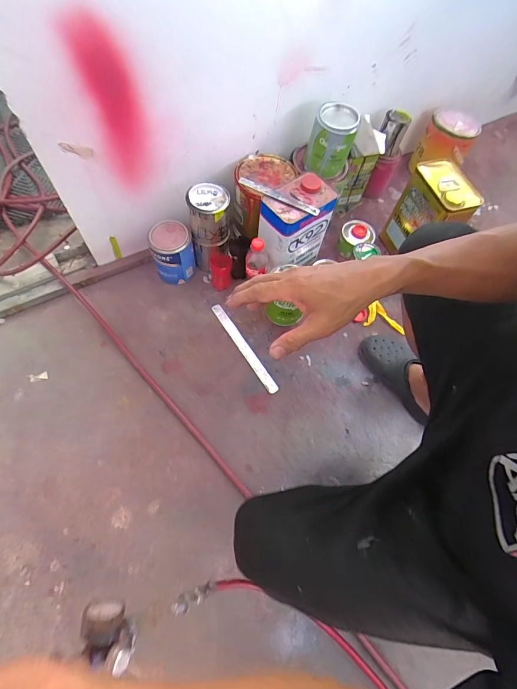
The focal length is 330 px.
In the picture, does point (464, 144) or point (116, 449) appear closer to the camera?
point (116, 449)

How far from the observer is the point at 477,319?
464 mm

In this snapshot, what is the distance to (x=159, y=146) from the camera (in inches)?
30.91

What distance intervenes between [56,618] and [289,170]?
3.545ft

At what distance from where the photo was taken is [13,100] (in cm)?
56.0

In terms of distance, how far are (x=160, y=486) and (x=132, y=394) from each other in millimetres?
218

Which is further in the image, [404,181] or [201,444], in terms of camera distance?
[404,181]

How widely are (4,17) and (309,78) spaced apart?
60.3 centimetres

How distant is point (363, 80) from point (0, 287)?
1.09 meters

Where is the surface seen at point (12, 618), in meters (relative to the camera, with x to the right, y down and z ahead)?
(-0.442, 0.493, 0.601)

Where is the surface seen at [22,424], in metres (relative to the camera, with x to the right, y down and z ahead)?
(-0.529, 0.180, 0.748)

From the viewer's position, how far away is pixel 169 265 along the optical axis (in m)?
0.86

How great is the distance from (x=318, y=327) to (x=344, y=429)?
50.9 cm

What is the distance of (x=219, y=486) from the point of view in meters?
0.71

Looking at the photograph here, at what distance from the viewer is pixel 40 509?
0.66m

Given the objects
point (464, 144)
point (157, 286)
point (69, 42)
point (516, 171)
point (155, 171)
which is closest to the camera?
point (69, 42)

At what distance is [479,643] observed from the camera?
38.9cm

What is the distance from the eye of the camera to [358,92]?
0.92m

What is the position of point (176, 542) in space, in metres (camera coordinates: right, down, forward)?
(-0.163, 0.394, 0.667)

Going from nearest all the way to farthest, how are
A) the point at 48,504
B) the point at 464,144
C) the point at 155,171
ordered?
the point at 48,504 < the point at 155,171 < the point at 464,144

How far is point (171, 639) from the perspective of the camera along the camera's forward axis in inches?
22.92

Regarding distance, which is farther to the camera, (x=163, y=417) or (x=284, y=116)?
(x=284, y=116)

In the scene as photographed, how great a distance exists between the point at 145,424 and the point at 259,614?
0.44 metres
